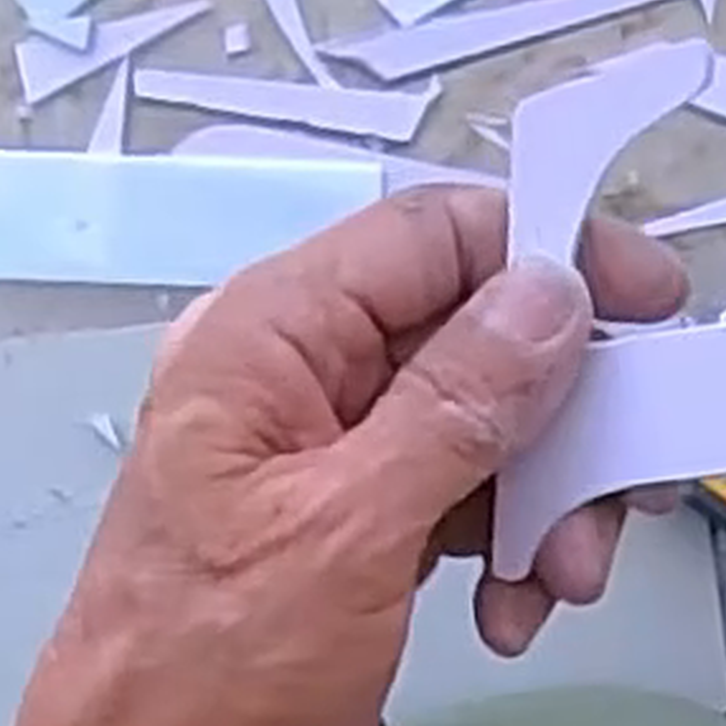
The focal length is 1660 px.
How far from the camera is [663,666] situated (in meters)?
0.503

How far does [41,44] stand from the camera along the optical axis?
0.510 m

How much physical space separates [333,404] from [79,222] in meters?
0.234

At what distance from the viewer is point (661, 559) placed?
50.6 centimetres

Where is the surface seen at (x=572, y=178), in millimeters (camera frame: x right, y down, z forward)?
(37, -32, 288)

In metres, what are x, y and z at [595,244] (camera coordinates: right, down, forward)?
(0.042, -0.021, 0.294)

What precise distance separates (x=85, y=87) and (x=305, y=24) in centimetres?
7.0

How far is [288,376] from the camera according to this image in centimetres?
27.8

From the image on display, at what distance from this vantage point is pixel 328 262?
0.947 ft

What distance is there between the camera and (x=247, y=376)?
0.275 metres

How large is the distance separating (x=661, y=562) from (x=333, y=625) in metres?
0.267

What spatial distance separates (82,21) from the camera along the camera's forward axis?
51.0 cm

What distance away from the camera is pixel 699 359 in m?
0.282

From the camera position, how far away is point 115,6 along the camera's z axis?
0.511 metres

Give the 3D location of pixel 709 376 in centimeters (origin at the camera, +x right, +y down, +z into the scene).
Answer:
(6.0, 0.2, 28.1)
